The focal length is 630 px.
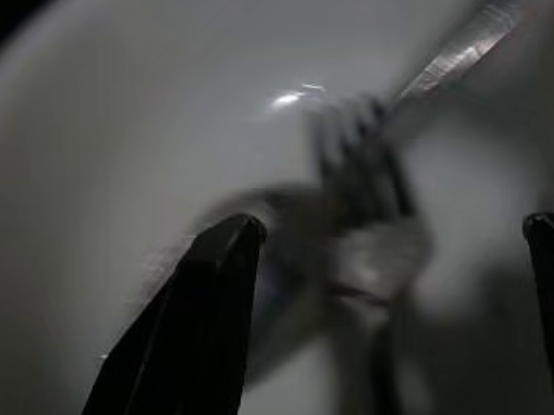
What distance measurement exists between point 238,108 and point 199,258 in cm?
7.4

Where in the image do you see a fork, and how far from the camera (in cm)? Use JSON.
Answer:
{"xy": [378, 179], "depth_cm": 13.2}

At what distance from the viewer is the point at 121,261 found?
0.153m

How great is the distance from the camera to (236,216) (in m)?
0.103

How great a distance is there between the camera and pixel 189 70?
15.1 cm

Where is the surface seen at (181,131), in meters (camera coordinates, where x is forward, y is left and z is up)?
(0.157, 0.023, 0.019)

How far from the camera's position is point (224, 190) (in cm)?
15.0

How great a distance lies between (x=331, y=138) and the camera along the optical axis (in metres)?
0.135

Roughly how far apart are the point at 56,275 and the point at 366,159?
0.244ft

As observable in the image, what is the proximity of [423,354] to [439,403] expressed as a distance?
0.035 ft

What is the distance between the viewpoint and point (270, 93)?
0.157 meters

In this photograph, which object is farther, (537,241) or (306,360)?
(306,360)

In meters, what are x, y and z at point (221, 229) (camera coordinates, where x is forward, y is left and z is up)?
(0.099, 0.008, -0.003)

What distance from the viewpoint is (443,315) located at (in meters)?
0.135

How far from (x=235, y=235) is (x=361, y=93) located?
0.220ft

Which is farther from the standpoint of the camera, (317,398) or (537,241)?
(317,398)

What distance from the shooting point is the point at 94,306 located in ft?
0.494
